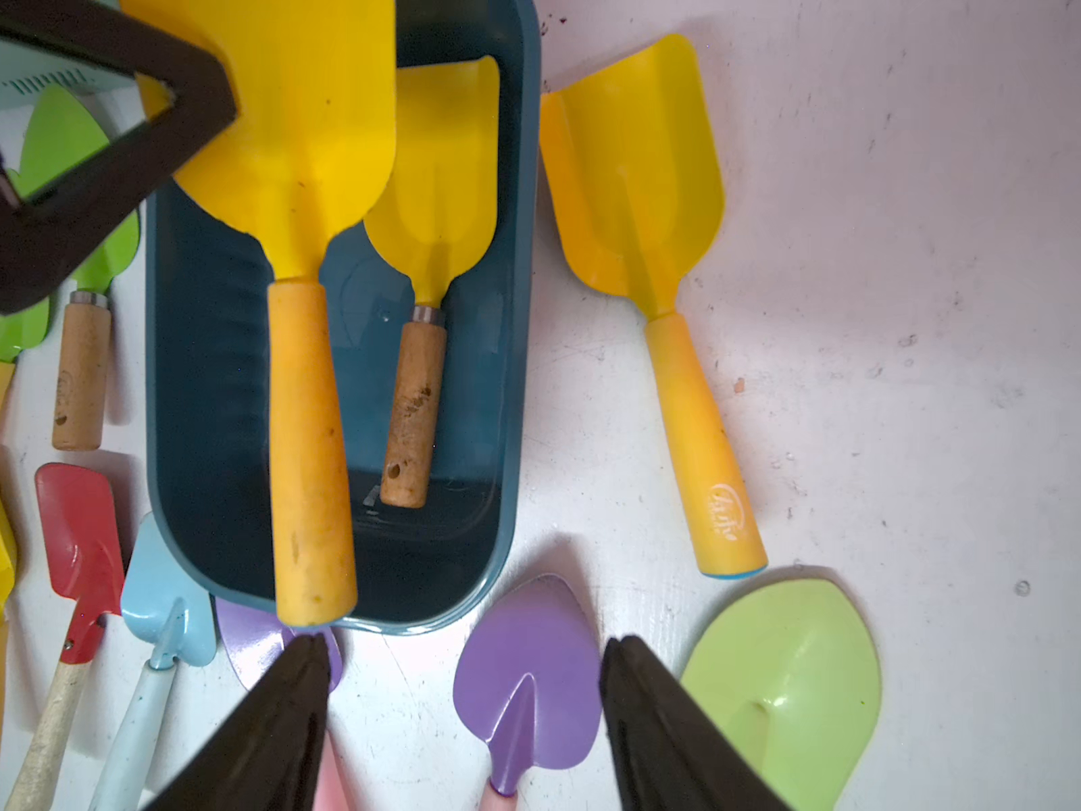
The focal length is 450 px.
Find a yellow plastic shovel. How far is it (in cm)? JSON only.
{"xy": [634, 181], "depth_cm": 20.1}
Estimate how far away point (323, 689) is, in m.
0.096
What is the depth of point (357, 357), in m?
0.242
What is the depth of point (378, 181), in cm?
15.1
